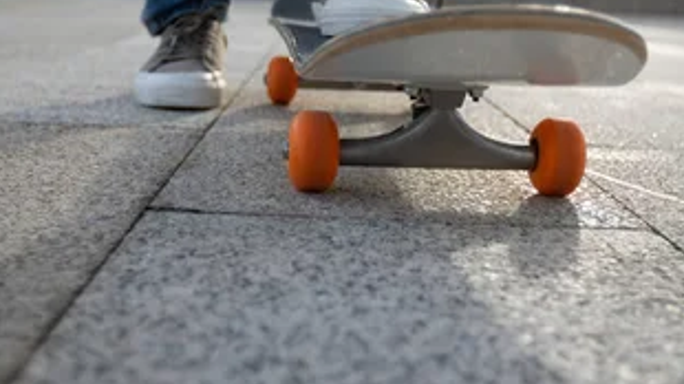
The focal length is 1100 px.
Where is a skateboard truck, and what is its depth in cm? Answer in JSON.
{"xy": [435, 146], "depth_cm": 76.7}
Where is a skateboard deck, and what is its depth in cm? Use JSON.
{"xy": [462, 49], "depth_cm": 68.2}
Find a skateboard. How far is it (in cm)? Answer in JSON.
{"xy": [446, 87], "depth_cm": 74.5}
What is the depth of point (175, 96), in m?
1.08
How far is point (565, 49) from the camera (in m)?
0.69
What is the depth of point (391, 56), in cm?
69.0
